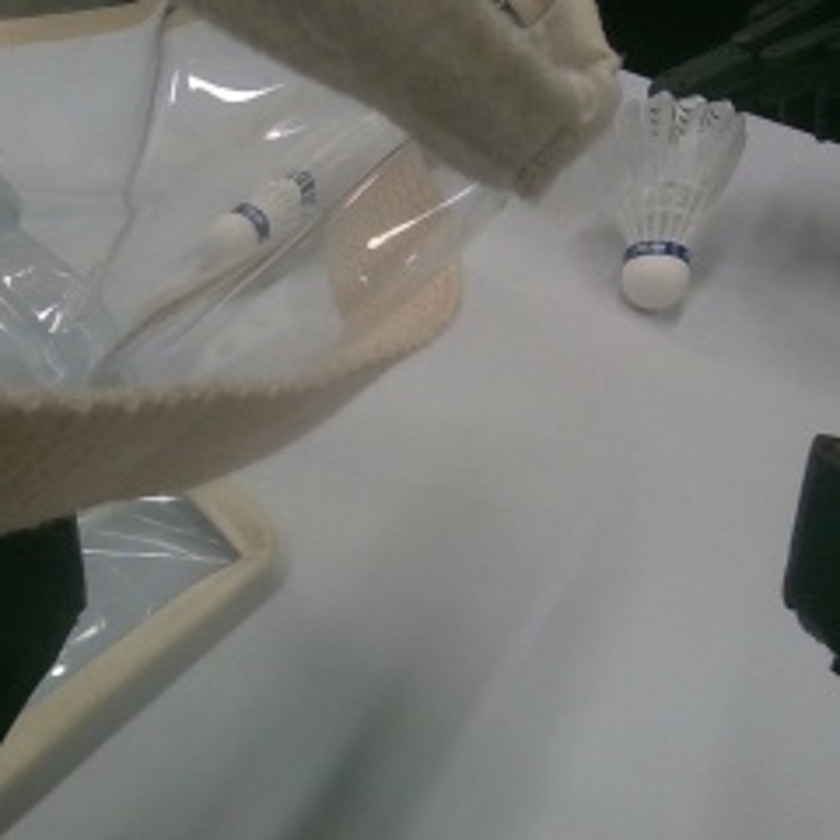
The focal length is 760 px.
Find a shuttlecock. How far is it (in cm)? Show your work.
Pixel: (670, 152)
Edge pixels: (620, 273), (689, 101)
Size in the image = √((689 - 620)² + (273 - 101)²) = 185 px
True size ≈ 7.7 cm
Distance = focal length × true size / size in the image = 760 × 7.7 / 185 = 31.6 cm
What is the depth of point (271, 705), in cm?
16.0
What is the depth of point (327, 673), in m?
0.168
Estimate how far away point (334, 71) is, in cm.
5.1
